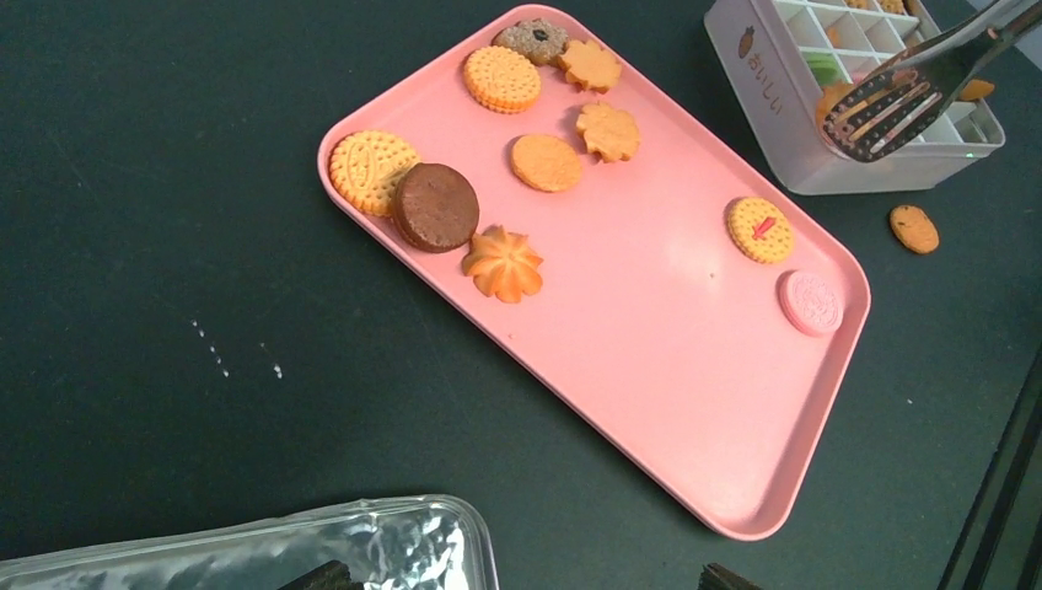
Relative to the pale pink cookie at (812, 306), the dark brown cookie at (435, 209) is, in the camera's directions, 0.22 m to the left, 0.05 m up and 0.08 m back.
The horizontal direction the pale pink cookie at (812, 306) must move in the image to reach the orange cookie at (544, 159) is left.
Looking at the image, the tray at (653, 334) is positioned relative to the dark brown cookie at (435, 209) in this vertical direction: down.
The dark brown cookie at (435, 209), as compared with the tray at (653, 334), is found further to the left in the image.
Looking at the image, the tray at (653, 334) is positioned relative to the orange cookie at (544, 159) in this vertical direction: down.
